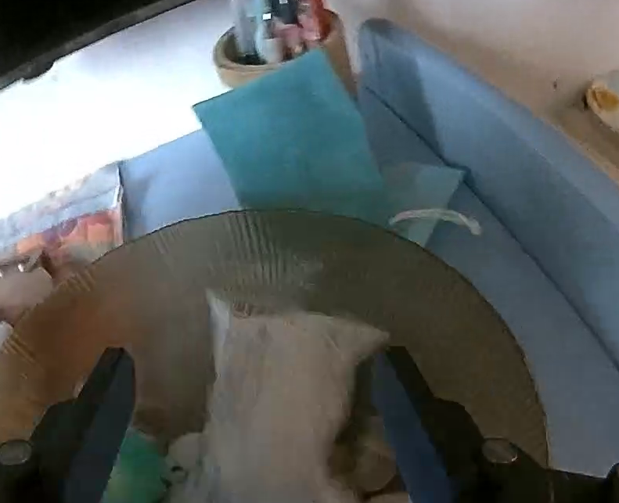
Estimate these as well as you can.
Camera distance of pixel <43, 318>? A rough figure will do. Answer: 25 cm
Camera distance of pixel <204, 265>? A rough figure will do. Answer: 27 cm
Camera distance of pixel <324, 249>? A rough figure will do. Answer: 26 cm
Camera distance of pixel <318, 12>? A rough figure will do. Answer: 31 cm
